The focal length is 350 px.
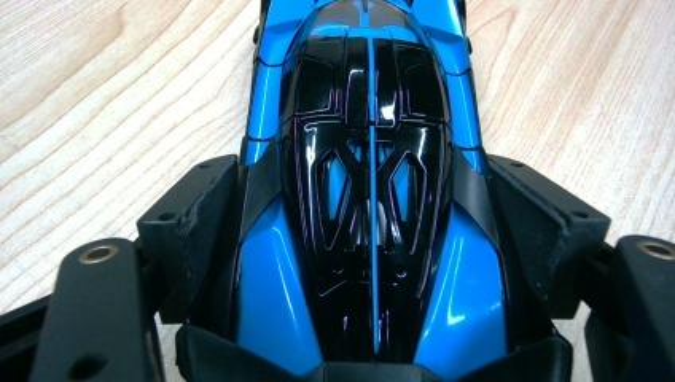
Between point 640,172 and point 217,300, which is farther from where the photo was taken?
point 640,172

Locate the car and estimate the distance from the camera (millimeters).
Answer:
[370, 96], 87 millimeters

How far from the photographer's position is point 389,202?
0.267 ft

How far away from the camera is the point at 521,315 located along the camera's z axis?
77 millimetres

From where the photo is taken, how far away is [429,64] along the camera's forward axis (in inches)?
3.71

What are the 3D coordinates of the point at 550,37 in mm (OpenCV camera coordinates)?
(91, -66, 148)

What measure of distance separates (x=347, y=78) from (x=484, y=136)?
65mm

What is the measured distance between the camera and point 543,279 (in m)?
0.076

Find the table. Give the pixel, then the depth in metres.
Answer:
[78, 78], 0.134 metres

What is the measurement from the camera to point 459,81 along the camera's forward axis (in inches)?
3.96

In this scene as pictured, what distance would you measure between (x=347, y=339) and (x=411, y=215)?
1.23 inches

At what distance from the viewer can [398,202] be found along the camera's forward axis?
82 mm

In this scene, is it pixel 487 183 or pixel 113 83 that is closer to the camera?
pixel 487 183

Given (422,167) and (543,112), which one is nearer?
(422,167)

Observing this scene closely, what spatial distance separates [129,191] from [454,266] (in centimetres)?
10.4

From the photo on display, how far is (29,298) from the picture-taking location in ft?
0.329

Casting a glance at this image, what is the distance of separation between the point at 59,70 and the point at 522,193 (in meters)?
0.170

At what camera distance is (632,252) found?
2.50 inches

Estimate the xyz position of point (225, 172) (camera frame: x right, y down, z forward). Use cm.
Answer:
(-2.9, -0.5, 8.8)
